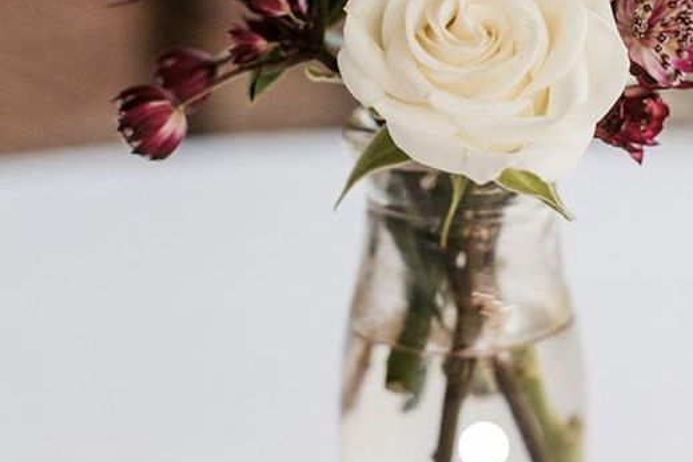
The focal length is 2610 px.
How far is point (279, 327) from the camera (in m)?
0.94
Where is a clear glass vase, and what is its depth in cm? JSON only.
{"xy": [462, 410], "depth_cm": 72.1}
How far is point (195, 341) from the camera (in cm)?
91.9
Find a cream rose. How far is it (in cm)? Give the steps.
Location: (484, 60)
Endpoints: (345, 32), (621, 87)
Size in pixels = sqrt((621 - 345)**2 + (87 - 32)**2) = 281 px
True size ~ 6.5 cm
Distance = focal length * true size / size in pixels = 2610 * 6.5 / 281 = 60.4 cm
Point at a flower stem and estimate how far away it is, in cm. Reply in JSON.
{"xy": [443, 459], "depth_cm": 72.0}
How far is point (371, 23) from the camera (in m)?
0.61
